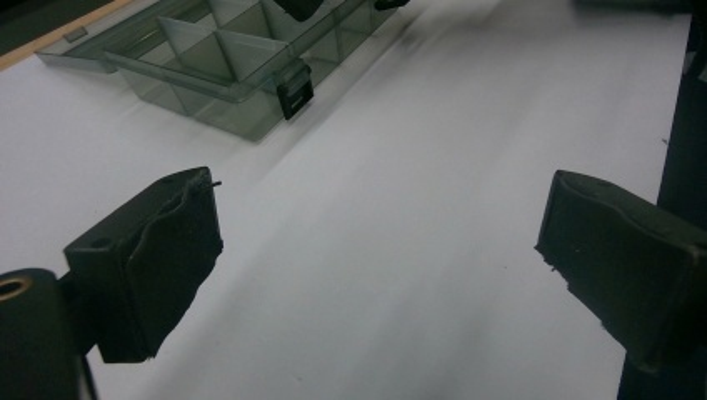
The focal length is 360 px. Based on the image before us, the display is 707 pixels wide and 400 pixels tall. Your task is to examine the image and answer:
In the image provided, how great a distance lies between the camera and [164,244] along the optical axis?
0.072 meters

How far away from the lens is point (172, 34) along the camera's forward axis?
26.7 centimetres

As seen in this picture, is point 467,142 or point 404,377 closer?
point 404,377

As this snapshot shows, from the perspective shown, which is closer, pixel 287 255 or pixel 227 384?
pixel 227 384

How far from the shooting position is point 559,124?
20.7 centimetres

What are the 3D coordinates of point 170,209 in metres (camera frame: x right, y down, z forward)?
(-0.038, 0.002, 0.076)

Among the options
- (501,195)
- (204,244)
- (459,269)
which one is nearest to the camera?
(204,244)

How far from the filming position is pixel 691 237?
62 mm

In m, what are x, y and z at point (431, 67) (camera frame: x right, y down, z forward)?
(0.057, -0.094, 0.257)

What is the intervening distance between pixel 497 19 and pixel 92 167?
31.7 cm

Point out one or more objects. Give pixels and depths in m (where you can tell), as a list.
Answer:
- box [217,75]
- black latch [295,90]: 0.219 m

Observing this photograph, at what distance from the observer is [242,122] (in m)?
0.209

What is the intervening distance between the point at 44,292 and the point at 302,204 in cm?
13.7

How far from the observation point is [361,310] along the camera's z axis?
152 millimetres

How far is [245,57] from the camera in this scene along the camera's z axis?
0.242 meters

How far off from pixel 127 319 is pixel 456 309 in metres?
0.120

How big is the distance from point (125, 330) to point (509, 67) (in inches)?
10.27

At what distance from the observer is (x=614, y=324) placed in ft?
0.240
